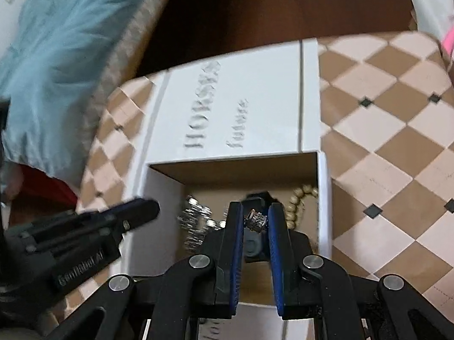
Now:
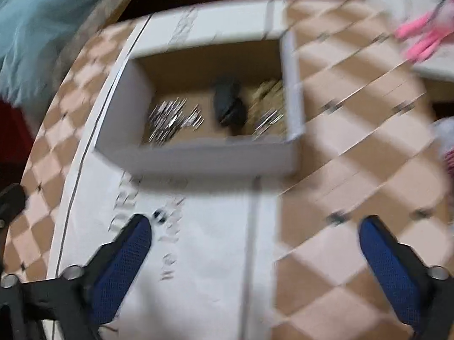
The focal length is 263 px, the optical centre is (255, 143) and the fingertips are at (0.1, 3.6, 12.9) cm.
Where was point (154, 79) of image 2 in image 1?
[179, 179]
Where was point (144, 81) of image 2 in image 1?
[167, 187]
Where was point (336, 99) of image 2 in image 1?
[376, 204]
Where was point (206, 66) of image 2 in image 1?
[233, 174]
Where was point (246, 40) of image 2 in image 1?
[277, 156]
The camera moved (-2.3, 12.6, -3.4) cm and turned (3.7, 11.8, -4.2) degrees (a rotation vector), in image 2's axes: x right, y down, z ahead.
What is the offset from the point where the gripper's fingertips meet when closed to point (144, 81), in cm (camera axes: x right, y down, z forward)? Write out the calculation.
In image 1: (167, 187)
Lens distortion: significant, but it mostly cancels in the depth
With the camera's turn undone = (167, 187) rotated by (-3.7, -11.8, 4.2) degrees = (95, 201)
Parallax in y = 201 - 81 = 120 px
Pixels from centre = 201 - 143 = 58 px
Depth = (focal length * move down - pixels from centre * move ahead) / parallax = (263 * 12.6 - 58 * (-3.4)) / 120 = (3313.8 - (-197.2)) / 120 = 3511 / 120 = 29.3 cm
Right of the camera: about -13.4 cm
Down from the camera: about -7.5 cm
From the fingertips = (right, down, depth) - fingertips = (-13.4, -7.5, 29.3) - (0.1, 3.6, 12.9) = (-13.5, -11.1, 16.4) cm
Would closing now pinch that exact spot? no
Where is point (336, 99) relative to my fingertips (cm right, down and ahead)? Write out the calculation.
In image 1: (376, 204)
Lens distortion: significant, but it mostly cancels in the depth
With the camera's turn undone = (376, 204) rotated by (-3.7, -11.8, 4.2) degrees = (312, 224)
Parallax in y = 224 - 99 = 125 px
Pixels from centre = 224 - 143 = 81 px
Depth = (focal length * move down - pixels from centre * move ahead) / parallax = (263 * 12.6 - 81 * (-3.4)) / 125 = (3313.8 - (-275.4)) / 125 = 3589.2 / 125 = 28.7 cm
Right of the camera: about 9.3 cm
Down from the camera: about -5.0 cm
From the fingertips = (right, down, depth) - fingertips = (9.3, -5.0, 28.7) - (0.1, 3.6, 12.9) = (9.2, -8.6, 15.8) cm
Would closing now pinch that exact spot? no
